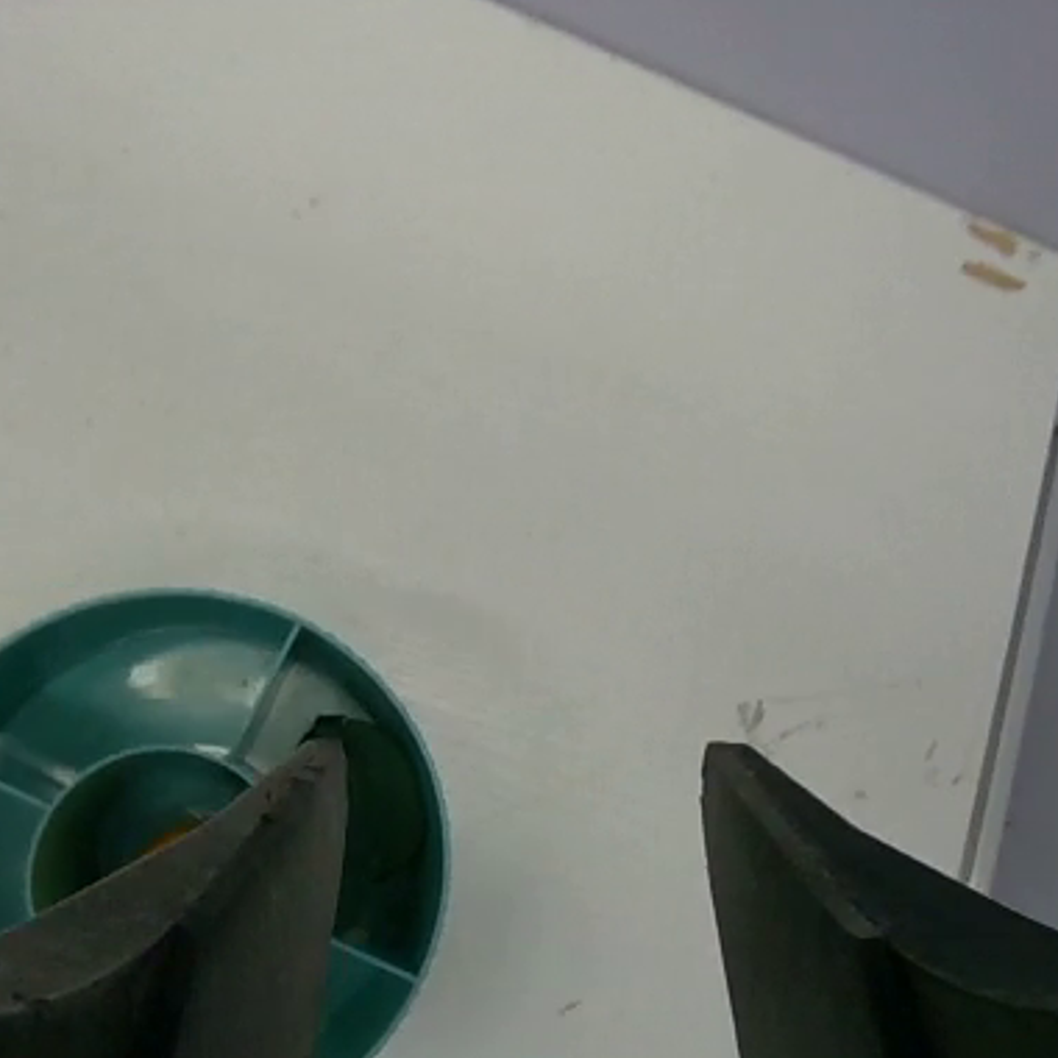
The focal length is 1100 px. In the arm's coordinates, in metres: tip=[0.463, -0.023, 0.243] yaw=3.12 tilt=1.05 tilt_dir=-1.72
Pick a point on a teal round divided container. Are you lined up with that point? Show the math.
Teal round divided container: pixel (121, 719)
Where the gripper would land if lowered vertically: (392, 791)
Error right in the image ~ -0.085 m
Error up in the image ~ 0.024 m
Image right, in the arm's axes = (cos(yaw), sin(yaw)) = (cos(3.12), sin(3.12)) = (-1.000, 0.022)
Image up, in the arm's axes = (-sin(yaw), cos(yaw)) = (-0.022, -1.000)
Move = error right * image right + error up * image up = -0.085 * (-1.000, 0.022) + 0.024 * (-0.022, -1.000) = (0.084, -0.026) m
Target = tip + move = (0.463, -0.023) + (0.084, -0.026) = (0.547, -0.049) m
Length of the move = sqrt(0.084**2 + (-0.026)**2) = 0.088 m
Lined up (within 0.02 m)? 0.088 >= 0.02, so no
